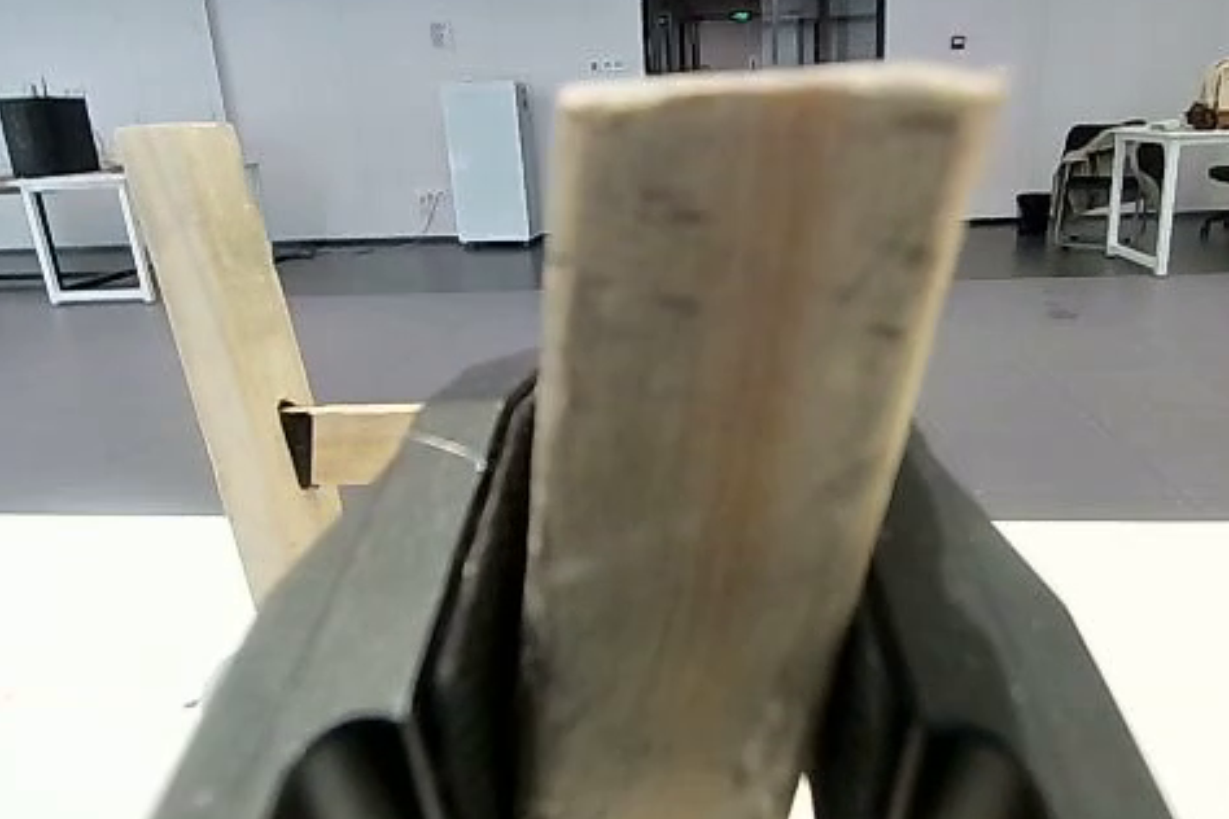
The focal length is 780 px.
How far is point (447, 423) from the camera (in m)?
0.071
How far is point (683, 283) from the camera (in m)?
0.057
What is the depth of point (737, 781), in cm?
6.7
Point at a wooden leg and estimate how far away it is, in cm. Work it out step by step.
Position in the image: (758, 226)
Opposite edges: (536, 465), (887, 492)
Span in pixels = sqrt((887 - 536)^2 + (492 - 465)^2) = 352 px
Physical span: about 2.7 cm
Depth = focal length * physical span / span in pixels = 780 * 2.7 / 352 = 6.0 cm
